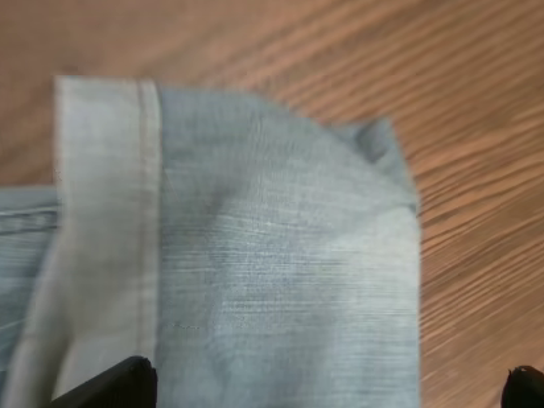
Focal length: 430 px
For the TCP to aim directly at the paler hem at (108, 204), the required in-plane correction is 8.5 cm left and 0.9 cm up.
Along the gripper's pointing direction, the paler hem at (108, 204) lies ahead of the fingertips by 8.0 cm.
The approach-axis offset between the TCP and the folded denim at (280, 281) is 9.9 cm.
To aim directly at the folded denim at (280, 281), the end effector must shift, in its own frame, down.
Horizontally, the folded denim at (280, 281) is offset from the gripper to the left.
